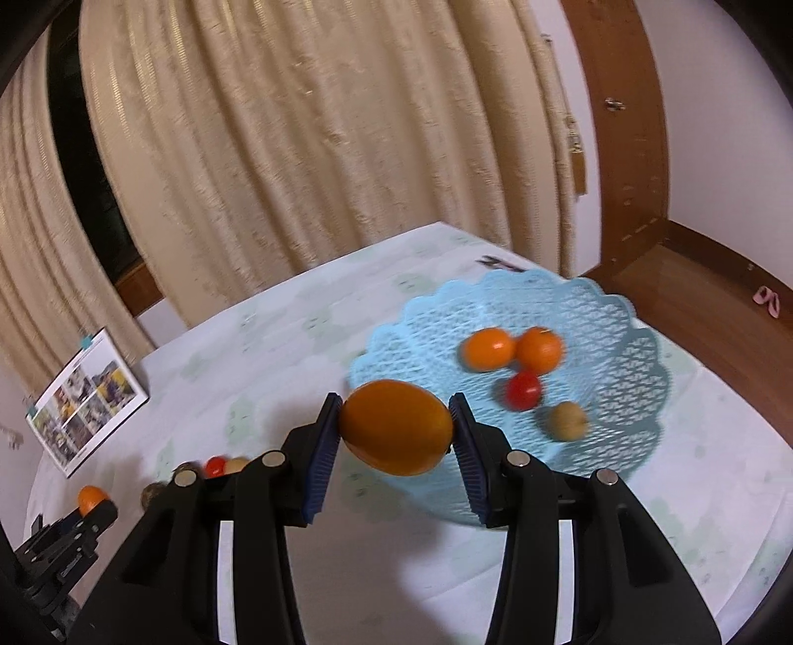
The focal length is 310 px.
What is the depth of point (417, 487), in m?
0.14
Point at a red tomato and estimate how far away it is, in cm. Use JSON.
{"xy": [524, 388], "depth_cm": 18.9}
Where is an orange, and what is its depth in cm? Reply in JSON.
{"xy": [395, 426], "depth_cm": 9.8}
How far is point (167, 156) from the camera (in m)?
0.44
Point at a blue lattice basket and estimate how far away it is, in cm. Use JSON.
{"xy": [612, 372], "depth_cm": 17.4}
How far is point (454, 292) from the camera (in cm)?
26.1
